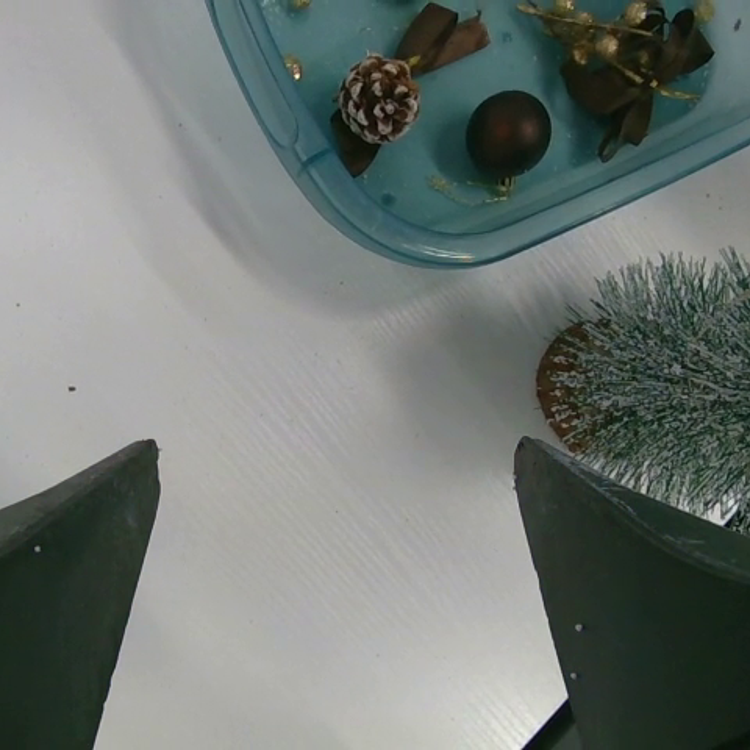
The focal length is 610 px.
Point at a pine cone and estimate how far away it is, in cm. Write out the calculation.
Position in the image: (377, 97)
Edges: (350, 128), (410, 68)
Span in pixels = sqrt((410 - 350)^2 + (128 - 68)^2) = 85 px
Actual span ≈ 4.5 cm
Depth = focal length * actual span / span in pixels = 610 * 4.5 / 85 = 32.3 cm
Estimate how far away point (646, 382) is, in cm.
28.5
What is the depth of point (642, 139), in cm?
40.1
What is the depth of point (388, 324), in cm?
35.7
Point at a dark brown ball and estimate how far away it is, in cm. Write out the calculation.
Position in the image: (510, 132)
Edges: (469, 153), (547, 114)
Span in pixels = sqrt((547 - 469)^2 + (153 - 114)^2) = 87 px
Actual span ≈ 4.6 cm
Depth = focal length * actual span / span in pixels = 610 * 4.6 / 87 = 32.3 cm
